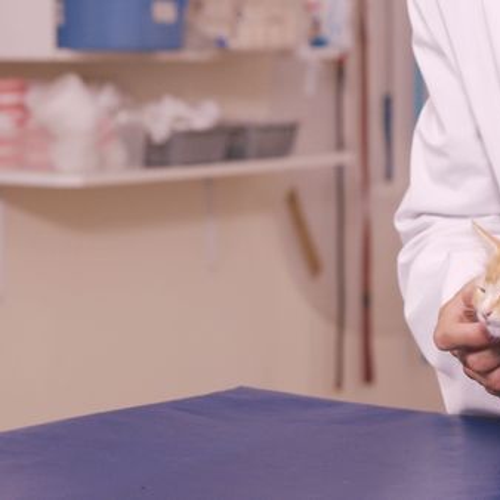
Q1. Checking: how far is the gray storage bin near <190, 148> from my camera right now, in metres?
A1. around 3.41 metres

